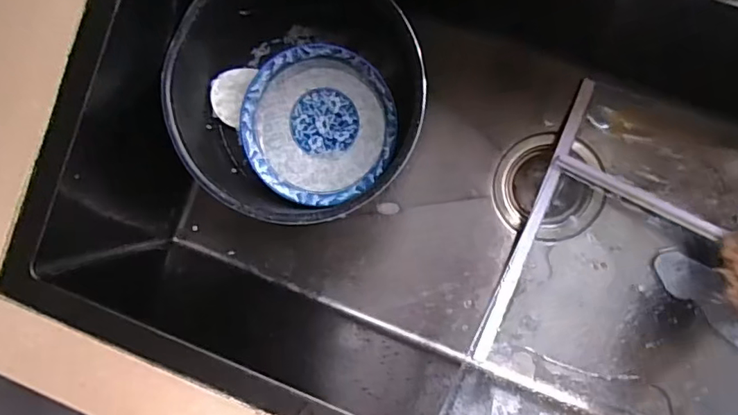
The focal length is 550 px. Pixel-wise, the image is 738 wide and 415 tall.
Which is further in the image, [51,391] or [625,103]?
[625,103]

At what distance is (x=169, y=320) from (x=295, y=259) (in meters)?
0.152

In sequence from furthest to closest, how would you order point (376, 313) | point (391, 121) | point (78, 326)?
1. point (376, 313)
2. point (391, 121)
3. point (78, 326)

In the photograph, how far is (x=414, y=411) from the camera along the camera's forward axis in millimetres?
434

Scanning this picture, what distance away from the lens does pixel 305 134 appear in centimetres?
57.3

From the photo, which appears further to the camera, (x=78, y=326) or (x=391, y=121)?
(x=391, y=121)

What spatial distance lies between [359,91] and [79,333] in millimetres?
329

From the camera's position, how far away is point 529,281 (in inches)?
22.30

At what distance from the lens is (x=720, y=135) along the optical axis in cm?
54.2

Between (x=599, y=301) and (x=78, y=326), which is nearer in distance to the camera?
(x=78, y=326)

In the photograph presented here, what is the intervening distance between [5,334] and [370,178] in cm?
33.4

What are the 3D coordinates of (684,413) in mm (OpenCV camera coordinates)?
(320, 209, 555)

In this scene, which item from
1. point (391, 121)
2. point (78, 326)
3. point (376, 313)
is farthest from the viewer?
point (376, 313)

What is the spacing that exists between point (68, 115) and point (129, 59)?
0.509ft

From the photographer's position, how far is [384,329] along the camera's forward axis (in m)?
0.583

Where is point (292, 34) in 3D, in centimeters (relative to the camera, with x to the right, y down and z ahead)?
(-8.2, -18.6, 58.7)

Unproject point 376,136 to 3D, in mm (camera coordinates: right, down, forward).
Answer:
(8, -72, 554)

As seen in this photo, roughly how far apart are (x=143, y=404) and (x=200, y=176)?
7.55 inches

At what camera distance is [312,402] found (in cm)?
39.9

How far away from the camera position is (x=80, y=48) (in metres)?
0.420

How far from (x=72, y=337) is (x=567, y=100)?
497mm

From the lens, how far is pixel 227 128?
0.588 m

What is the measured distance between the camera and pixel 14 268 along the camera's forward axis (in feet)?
1.399
